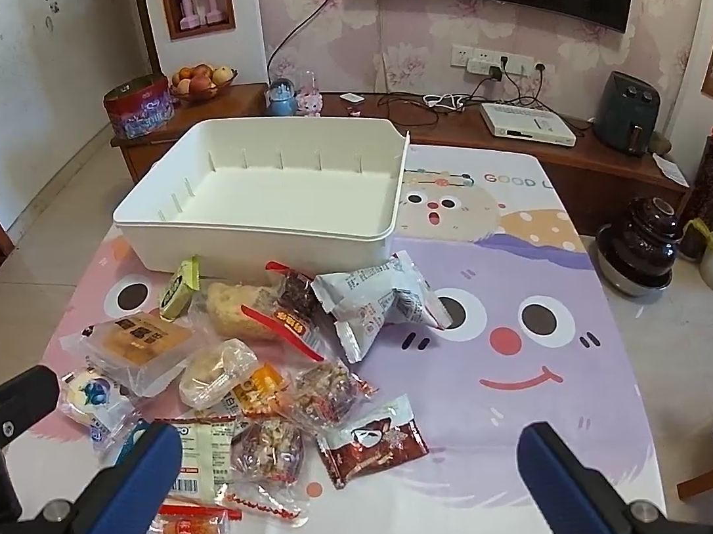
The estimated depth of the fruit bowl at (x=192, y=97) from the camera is 122.9 centimetres.
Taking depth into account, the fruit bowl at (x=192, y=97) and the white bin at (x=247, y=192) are 100.2 centimetres apart.
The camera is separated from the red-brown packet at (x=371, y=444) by 29.9 centimetres.
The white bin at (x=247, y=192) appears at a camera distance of 54.4 centimetres.
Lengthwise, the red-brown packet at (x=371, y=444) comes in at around 8.0 centimetres.
